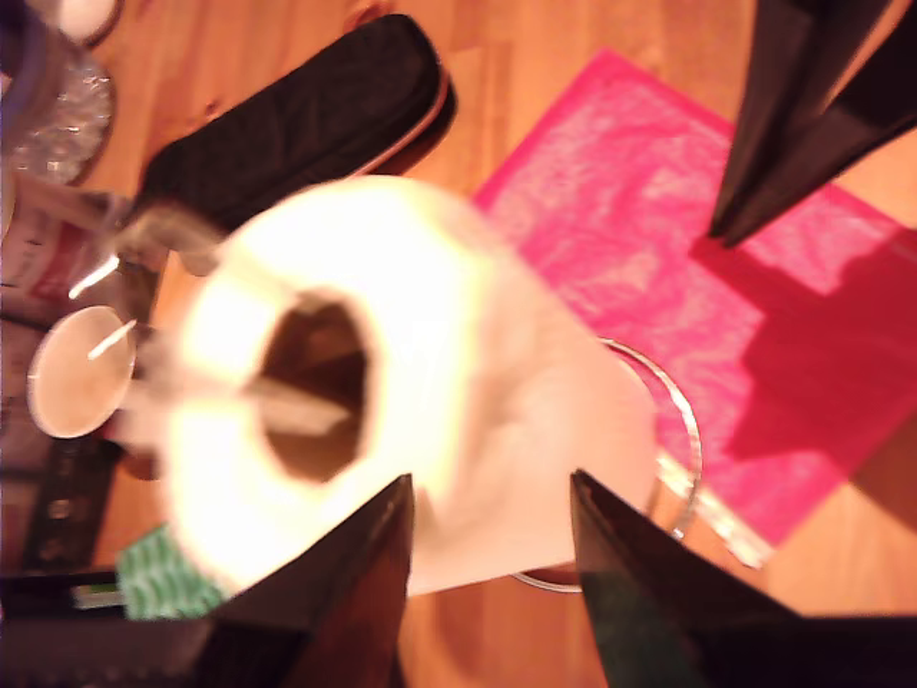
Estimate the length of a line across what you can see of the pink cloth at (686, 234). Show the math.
Actual span ≈ 26.0 cm
Edge pixels: (557, 102), (886, 437)
Span in the image = √((886 - 557)² + (437 - 102)²) = 470 px
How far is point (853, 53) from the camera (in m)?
0.164
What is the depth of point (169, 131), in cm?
53.6
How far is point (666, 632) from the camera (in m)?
0.081
